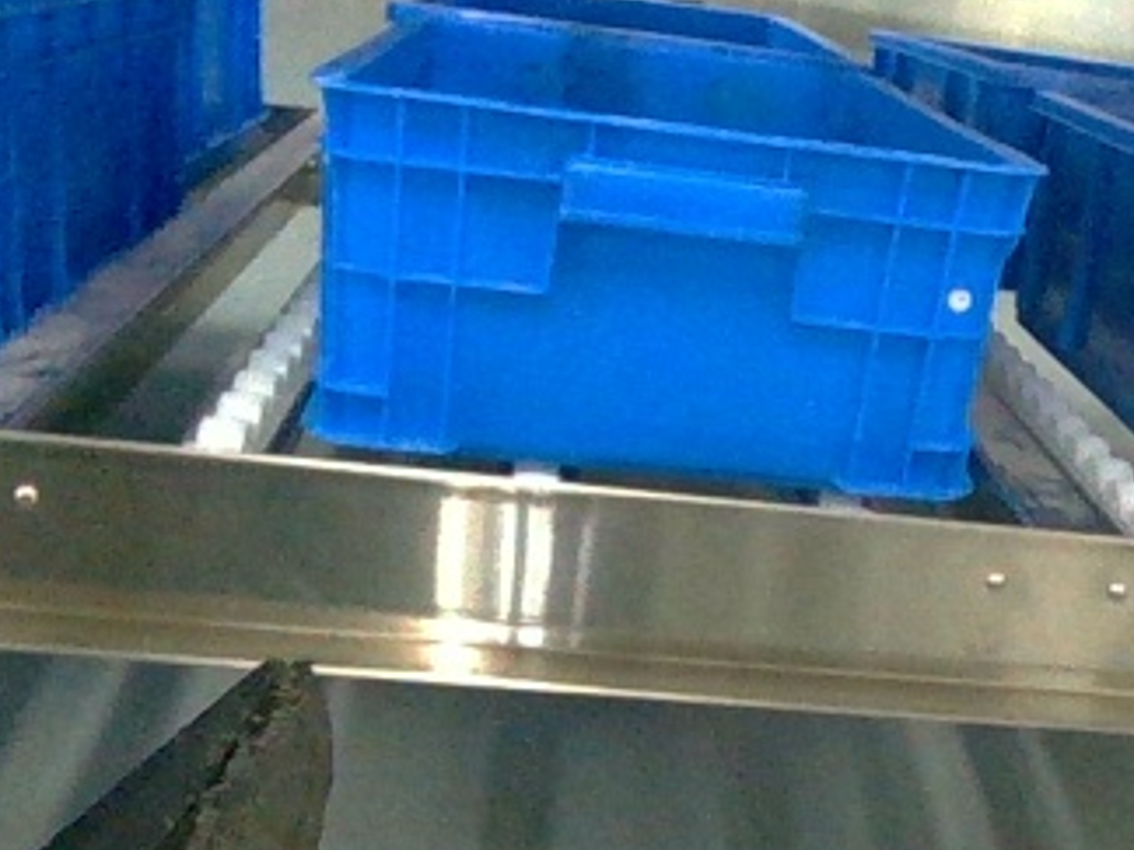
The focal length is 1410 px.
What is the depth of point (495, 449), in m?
0.645
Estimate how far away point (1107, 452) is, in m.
0.814
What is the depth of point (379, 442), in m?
0.634
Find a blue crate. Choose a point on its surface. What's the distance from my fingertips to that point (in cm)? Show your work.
Where the fingertips would meet: pixel (832, 797), depth ≈ 10.1 cm
Blue crate: pixel (624, 253), depth ≈ 61.4 cm
Forward = object depth - fingertip depth = 61.4 - 10.1 = 51.3 cm
Right of the fingertips ≈ -4.5 cm
Down from the fingertips ≈ -12.2 cm
Straight-line distance = √(forward² + right² + down²) = √(51.3² + (-4.5)² + (-12.2)²) = 52.9 cm
